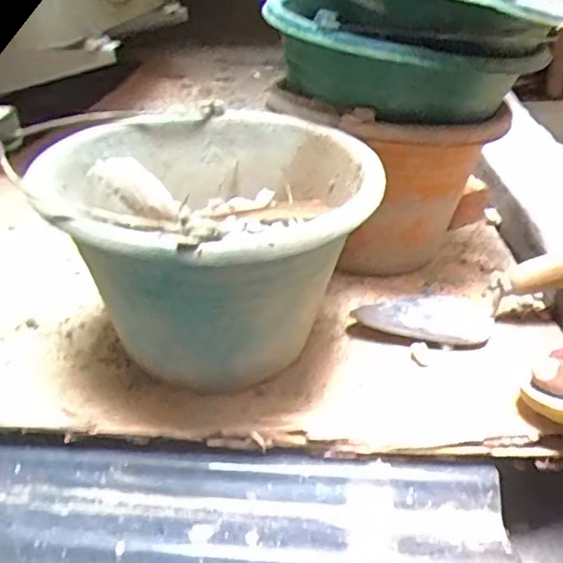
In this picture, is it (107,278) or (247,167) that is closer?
(107,278)

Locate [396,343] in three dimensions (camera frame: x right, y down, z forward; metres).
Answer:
(0.105, 0.057, 0.542)

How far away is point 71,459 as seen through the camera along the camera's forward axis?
46.2cm

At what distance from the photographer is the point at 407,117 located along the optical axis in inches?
21.10

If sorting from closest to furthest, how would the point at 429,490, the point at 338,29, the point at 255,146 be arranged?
the point at 429,490
the point at 338,29
the point at 255,146

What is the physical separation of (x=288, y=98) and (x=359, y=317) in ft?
0.730

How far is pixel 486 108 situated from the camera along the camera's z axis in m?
0.560

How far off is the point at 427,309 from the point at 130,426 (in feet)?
1.000

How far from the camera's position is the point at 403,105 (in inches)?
20.56

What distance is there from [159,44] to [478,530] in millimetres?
1067

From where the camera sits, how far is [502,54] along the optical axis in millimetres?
516

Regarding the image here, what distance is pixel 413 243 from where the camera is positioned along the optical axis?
25.73 inches

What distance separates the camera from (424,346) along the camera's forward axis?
53.5cm

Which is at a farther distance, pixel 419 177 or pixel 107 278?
pixel 419 177

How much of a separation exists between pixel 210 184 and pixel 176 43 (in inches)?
29.62

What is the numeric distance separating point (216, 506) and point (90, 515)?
0.090 m

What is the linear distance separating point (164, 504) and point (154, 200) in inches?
9.45

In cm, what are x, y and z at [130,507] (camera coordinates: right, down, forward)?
(-11.0, 16.5, 43.3)

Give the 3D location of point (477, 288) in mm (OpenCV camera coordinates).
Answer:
(210, 8, 636)

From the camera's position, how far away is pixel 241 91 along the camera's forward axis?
51.31 inches

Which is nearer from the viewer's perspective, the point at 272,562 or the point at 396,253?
the point at 272,562

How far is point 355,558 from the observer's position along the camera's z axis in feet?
1.282

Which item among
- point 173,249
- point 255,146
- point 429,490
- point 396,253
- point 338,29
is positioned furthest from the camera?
point 396,253
